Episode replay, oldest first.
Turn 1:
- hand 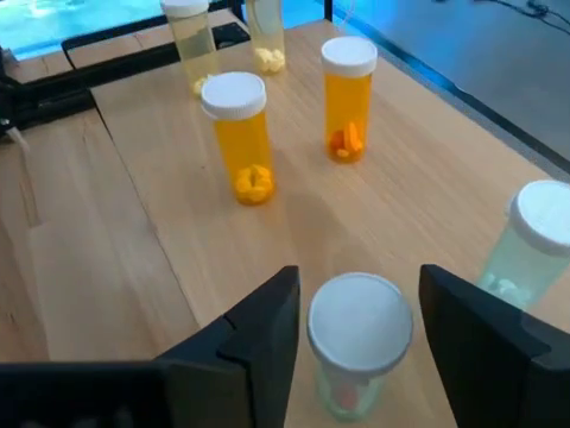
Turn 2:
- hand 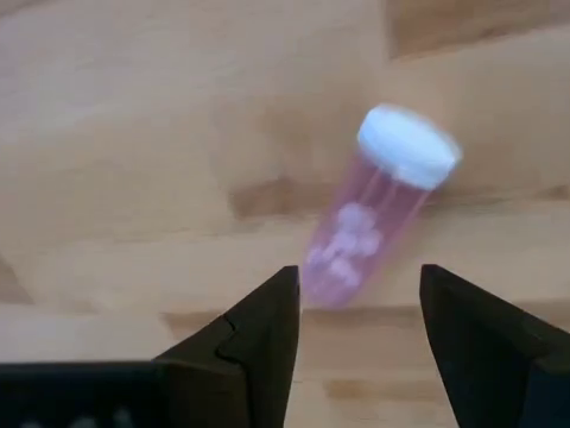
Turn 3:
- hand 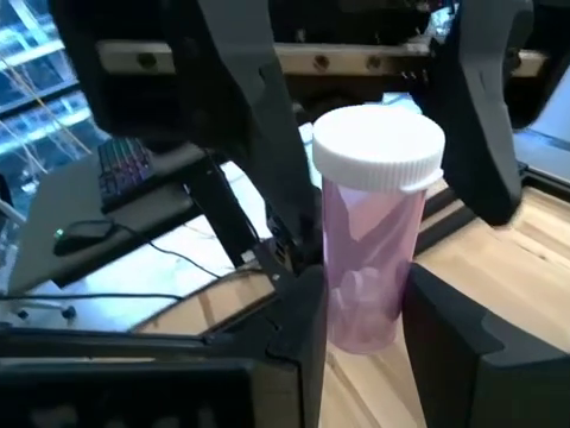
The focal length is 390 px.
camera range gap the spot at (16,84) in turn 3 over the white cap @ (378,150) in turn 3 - 2917 millimeters
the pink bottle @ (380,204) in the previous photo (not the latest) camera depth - 117 millimeters
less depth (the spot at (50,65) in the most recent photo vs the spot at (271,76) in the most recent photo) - The spot at (271,76) in the most recent photo
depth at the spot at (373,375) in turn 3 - 421 millimeters
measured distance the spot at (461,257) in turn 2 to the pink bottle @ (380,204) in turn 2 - 34 millimeters
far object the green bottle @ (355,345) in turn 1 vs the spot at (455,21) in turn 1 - The spot at (455,21) in turn 1
